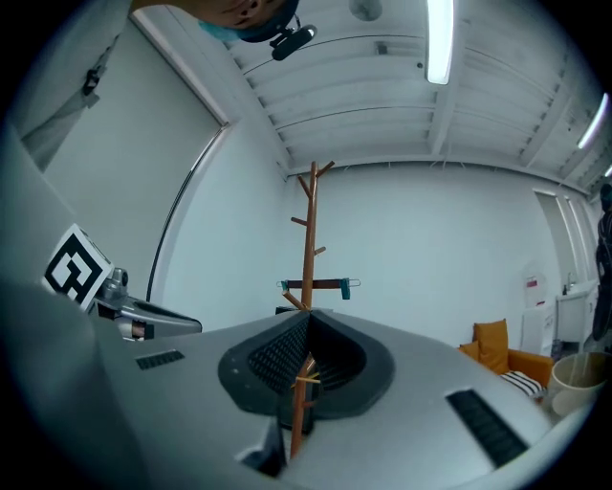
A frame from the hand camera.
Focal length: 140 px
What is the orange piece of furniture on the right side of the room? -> An armchair or sofa
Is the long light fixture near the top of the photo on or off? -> The light is on.
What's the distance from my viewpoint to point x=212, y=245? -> 889 millimetres, roughly.
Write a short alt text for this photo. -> Fisheye view from a gripper in a white-walled room, with a brown branching rack in the middle.
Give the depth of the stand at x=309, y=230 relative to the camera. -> The stand at x=309, y=230 sits about 490 millimetres away.
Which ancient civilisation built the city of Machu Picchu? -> The Inca civilisation built Machu Picchu in the fifteenth century.
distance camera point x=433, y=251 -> Close to 1141 millimetres.
